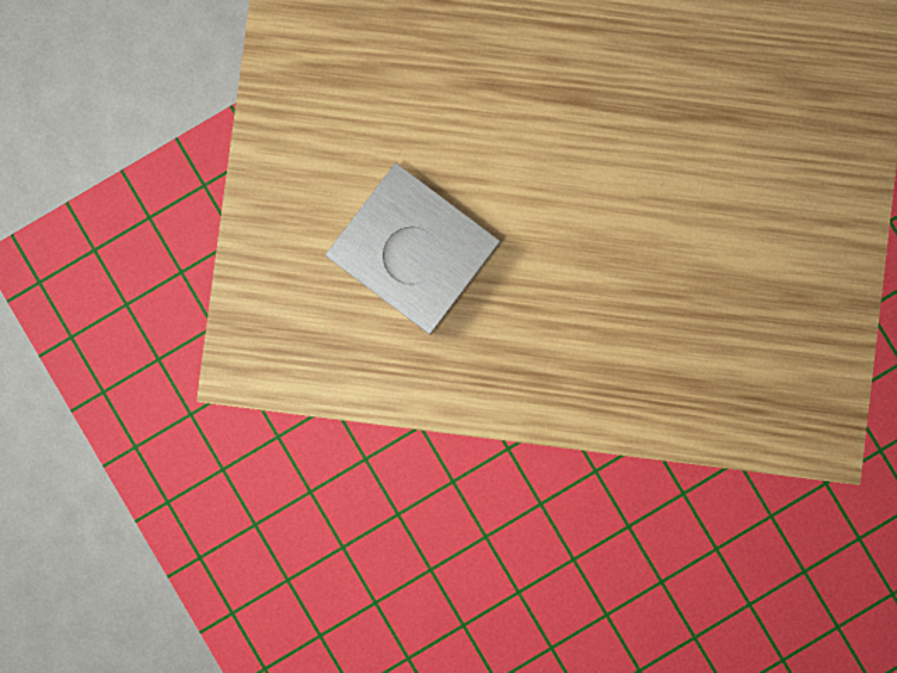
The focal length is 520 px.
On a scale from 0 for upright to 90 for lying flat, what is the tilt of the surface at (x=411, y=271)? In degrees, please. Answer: 90
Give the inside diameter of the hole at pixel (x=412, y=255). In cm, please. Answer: 4
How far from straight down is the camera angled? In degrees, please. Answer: 1
